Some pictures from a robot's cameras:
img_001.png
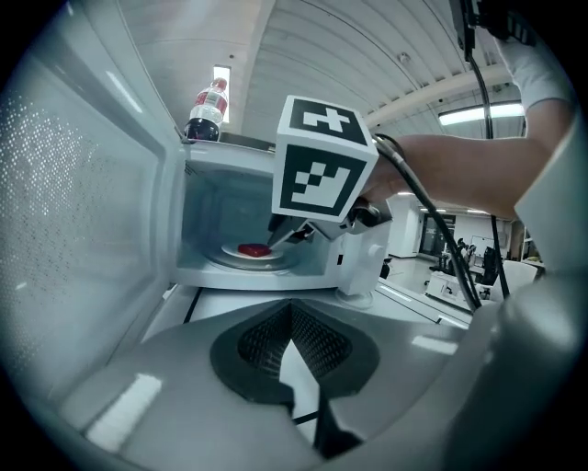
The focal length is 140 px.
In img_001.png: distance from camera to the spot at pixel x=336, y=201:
10.1 centimetres
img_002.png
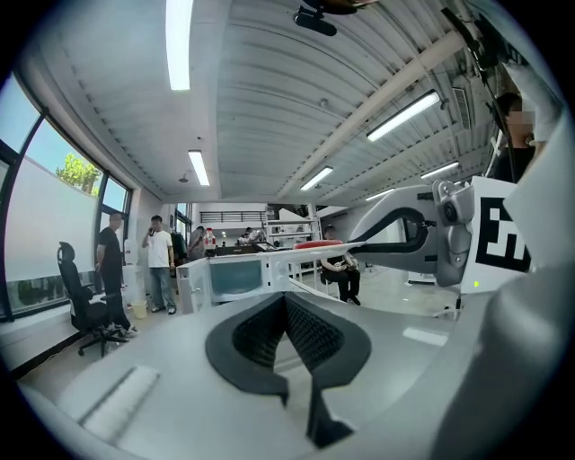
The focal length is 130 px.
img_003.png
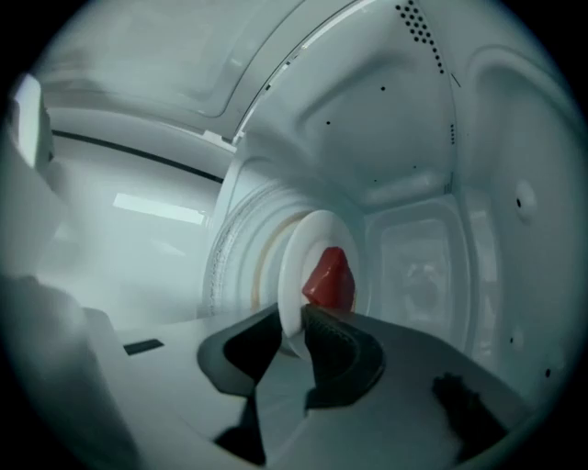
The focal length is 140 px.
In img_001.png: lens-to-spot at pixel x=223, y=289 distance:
22.8 centimetres
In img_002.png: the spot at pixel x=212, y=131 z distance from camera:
167.0 centimetres
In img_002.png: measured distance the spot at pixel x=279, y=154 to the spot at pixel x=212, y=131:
141.9 centimetres
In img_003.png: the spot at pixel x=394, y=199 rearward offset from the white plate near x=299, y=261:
10.1 centimetres
